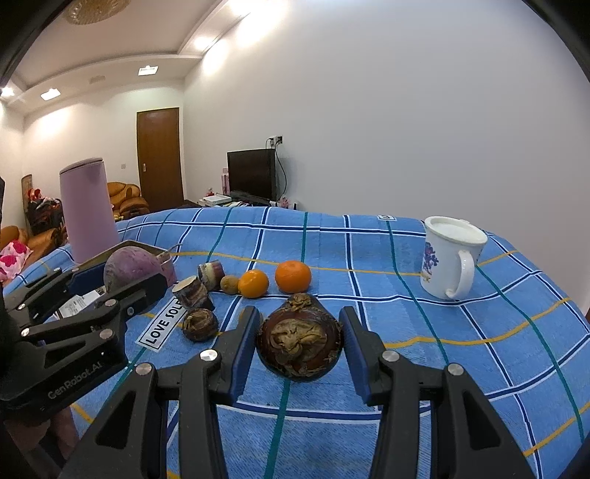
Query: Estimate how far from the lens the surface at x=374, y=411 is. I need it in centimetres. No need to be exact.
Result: 14 centimetres
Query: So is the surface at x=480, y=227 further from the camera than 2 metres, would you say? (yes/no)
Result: No
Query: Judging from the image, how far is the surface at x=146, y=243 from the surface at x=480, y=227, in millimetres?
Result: 1342 millimetres
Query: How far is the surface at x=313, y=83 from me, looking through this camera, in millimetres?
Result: 1317 millimetres
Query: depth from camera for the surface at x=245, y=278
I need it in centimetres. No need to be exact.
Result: 28 centimetres
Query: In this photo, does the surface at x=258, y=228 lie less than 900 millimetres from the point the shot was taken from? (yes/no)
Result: Yes
